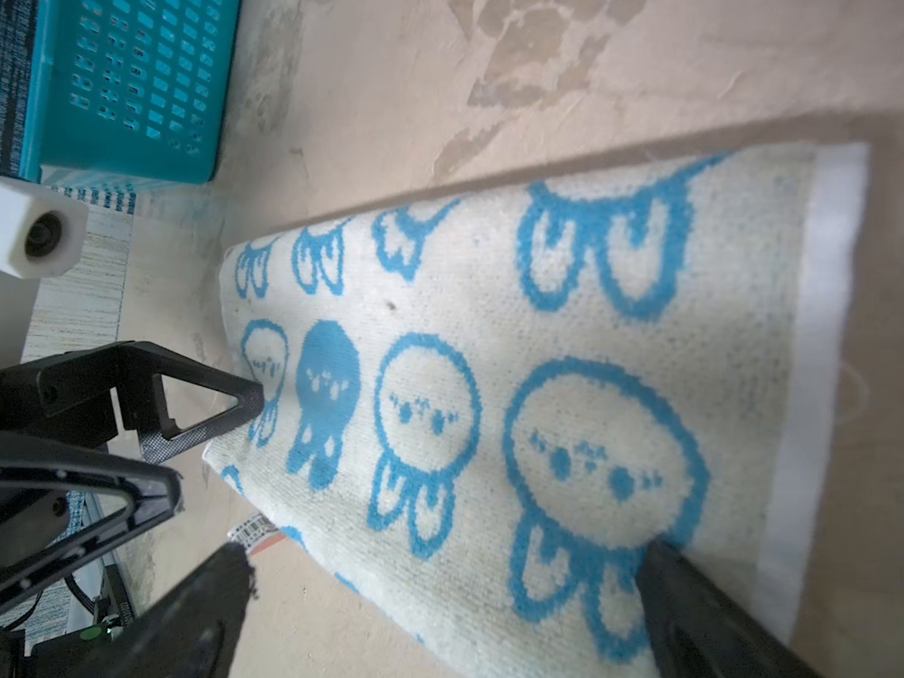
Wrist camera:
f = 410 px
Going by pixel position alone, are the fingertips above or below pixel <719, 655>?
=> above
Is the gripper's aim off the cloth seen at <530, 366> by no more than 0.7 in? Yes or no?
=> no
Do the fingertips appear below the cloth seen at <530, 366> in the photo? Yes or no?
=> yes
